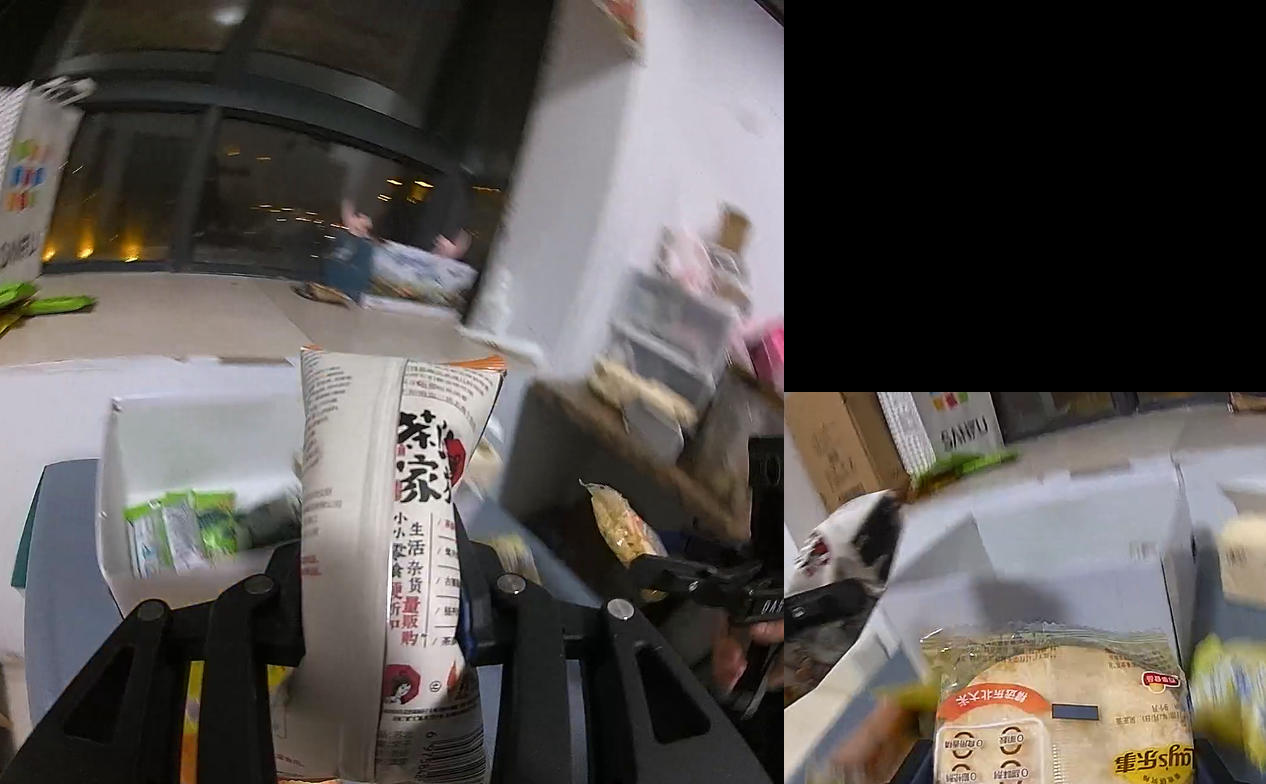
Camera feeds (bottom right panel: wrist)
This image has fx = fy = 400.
Question: is the yellow snack bag at 1253,699 behind pixel 920,422 depth-wise
Reply YES or NO.
Answer: NO

Question: farther from camera: pixel 1003,431 than pixel 1078,778? Reply YES or NO.
Answer: YES

Question: the depth at pixel 1073,440?
Answer: 81 cm

Question: What's the camera's distance to pixel 999,558?
Answer: 56 cm

Question: For this image, is pixel 1010,747 less than 20 cm away from the camera? Reply YES or NO.
Answer: YES

Question: Not the pixel distance, the real one: how far is the yellow snack bag at 1253,699 from pixel 1073,440?
Answer: 72 cm

